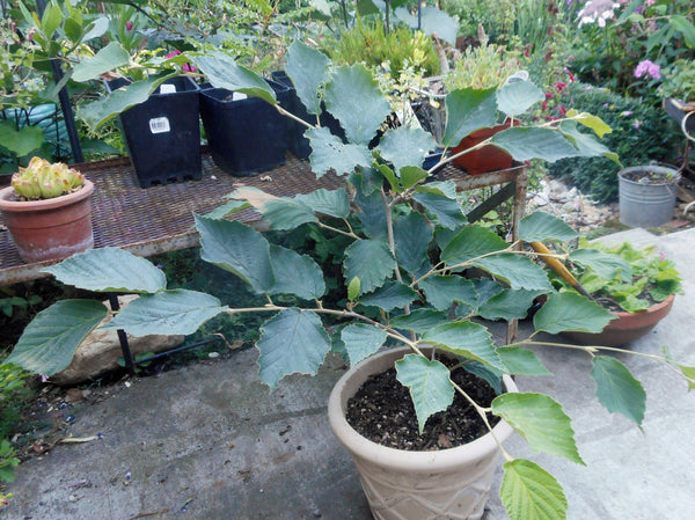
The terracotta pot at (626, 327) — depth in feet? Roughly is fine. Answer in JSON.

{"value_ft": 6}

What depth would a depth sensor at the camera report for the potted plant at (622, 288) in feet? Roughly is fine. Answer in JSON.

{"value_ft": 6}

How far off is point (299, 444) from whoever took this picture in feet? Roughly is fine. Answer in JSON.

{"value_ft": 6}

